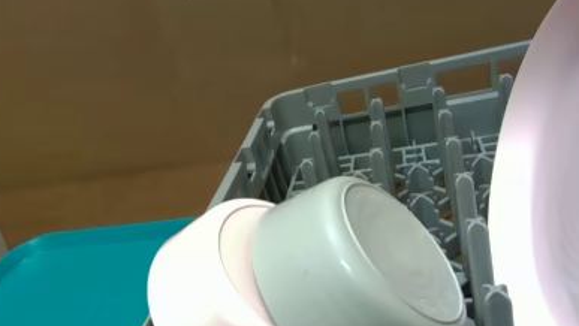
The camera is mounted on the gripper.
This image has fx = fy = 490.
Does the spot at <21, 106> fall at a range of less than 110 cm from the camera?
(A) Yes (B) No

A

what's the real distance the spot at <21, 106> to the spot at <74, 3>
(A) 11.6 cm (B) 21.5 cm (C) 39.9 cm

B

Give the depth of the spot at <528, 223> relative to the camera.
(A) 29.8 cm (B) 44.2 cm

A

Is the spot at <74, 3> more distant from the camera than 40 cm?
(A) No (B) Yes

B

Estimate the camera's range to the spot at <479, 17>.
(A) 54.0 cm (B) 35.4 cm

A

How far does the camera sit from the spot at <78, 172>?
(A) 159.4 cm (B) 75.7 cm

B

